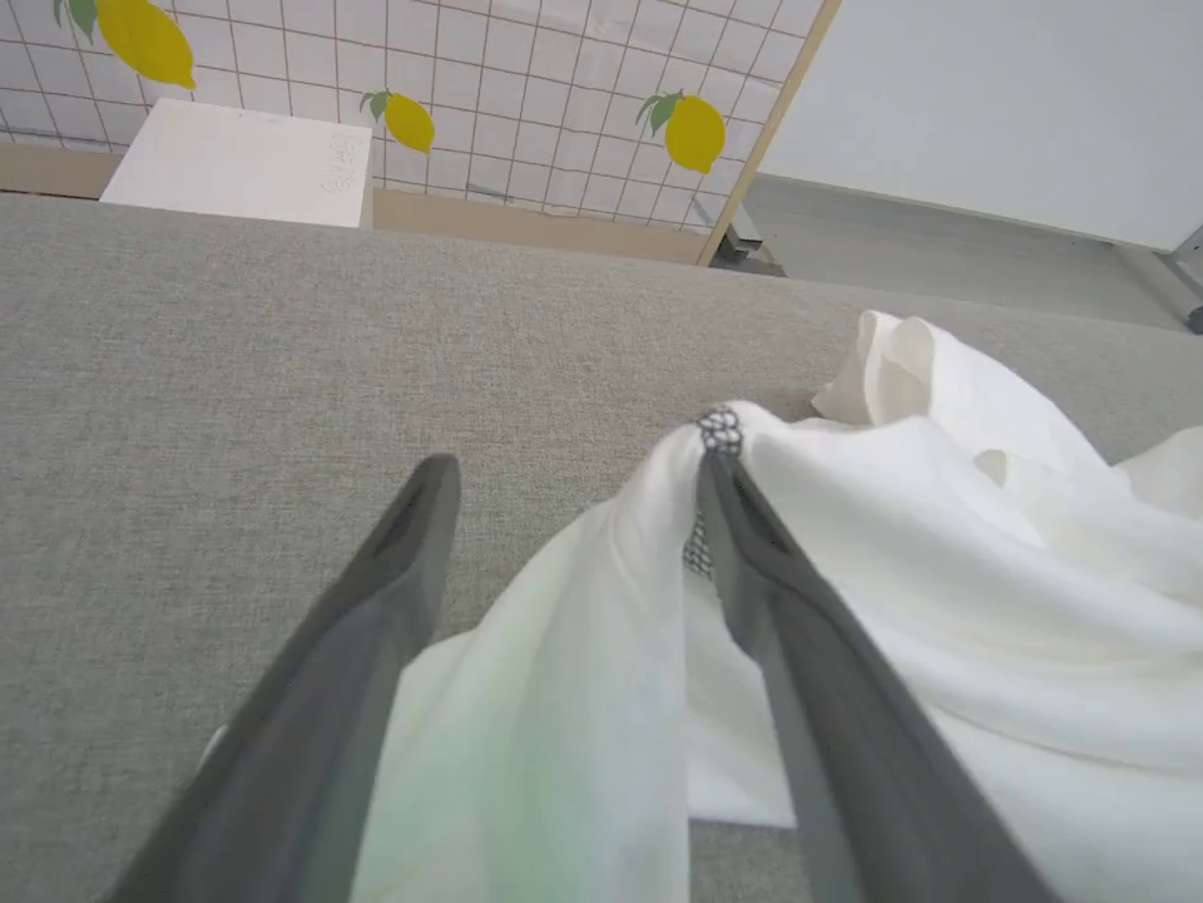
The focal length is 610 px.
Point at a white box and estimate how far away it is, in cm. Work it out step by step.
Position in the image: (241, 163)
Edges: (128, 149), (368, 177)
Apparent size = √((368 − 128)² + (177 − 149)²) = 242 px
Actual size ≈ 22.4 cm
Distance = focal length × actual size ÷ apparent size = 610 × 22.4 ÷ 242 = 56.5 cm
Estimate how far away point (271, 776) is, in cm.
5.6
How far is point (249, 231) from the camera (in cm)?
22.9
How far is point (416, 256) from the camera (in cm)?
24.1
